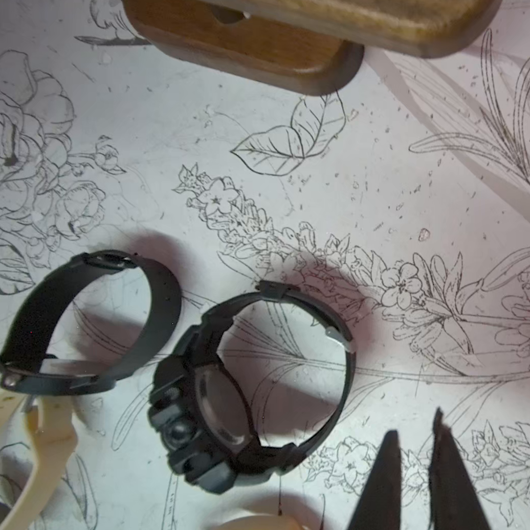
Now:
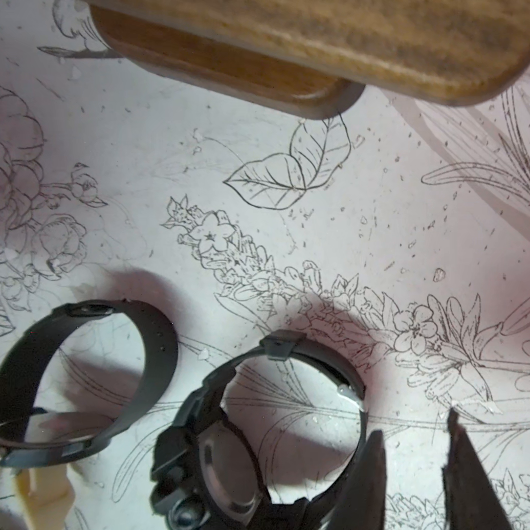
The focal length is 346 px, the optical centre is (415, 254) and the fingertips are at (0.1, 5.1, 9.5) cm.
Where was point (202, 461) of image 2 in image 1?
[198, 391]
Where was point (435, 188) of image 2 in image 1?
[421, 156]
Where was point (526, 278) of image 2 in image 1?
[505, 237]
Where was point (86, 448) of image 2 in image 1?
[92, 383]
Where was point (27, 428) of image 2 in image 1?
[41, 366]
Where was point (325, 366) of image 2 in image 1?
[315, 310]
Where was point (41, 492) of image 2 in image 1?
[47, 431]
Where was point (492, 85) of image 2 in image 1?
[455, 27]
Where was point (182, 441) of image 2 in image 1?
[180, 367]
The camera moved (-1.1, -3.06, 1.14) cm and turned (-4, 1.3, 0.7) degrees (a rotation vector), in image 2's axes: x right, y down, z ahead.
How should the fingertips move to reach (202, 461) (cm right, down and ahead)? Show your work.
Same point in image 1: (198, 391)
Lens distortion: small
Without the rotation = (198, 391) rotated by (4, -1.3, -0.7) degrees = (194, 368)
Parallax in y = 368 - 461 = -93 px
Pixels from centre = 368 - 254 = 114 px
Depth = (focal length * move down - pixels from centre * move ahead) / parallax = (346 * (-3.06) - 114 * 1.14) / (-93) = (-1058.76 - 129.96) / (-93) = -1188.72 / (-93) = 12.8 cm
Right of the camera: about -7.9 cm
Down from the camera: about 7.2 cm
Offset = (right, down, depth) - fingertips = (-7.9, 7.2, 12.8) - (0.1, 5.1, 9.5) = (-8.0, 2.1, 3.3) cm
Between the fingers? no
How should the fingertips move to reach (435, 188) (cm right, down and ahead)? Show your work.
Same point in image 1: (421, 156)
Lens distortion: small
Without the rotation = (421, 156) rotated by (4, -1.3, -0.7) degrees = (412, 129)
Parallax in y = 129 - 188 = -59 px
Pixels from centre = 129 - 254 = -125 px
Depth = (focal length * move down - pixels from centre * move ahead) / parallax = (346 * (-3.06) - (-125) * 1.14) / (-59) = (-1058.76 - (-142.5)) / (-59) = -916.26 / (-59) = 15.5 cm
Right of the camera: about 0.9 cm
Down from the camera: about -2.8 cm
Offset = (right, down, depth) - fingertips = (0.9, -2.8, 15.5) - (0.1, 5.1, 9.5) = (0.8, -7.9, 6.0) cm
Between the fingers? no
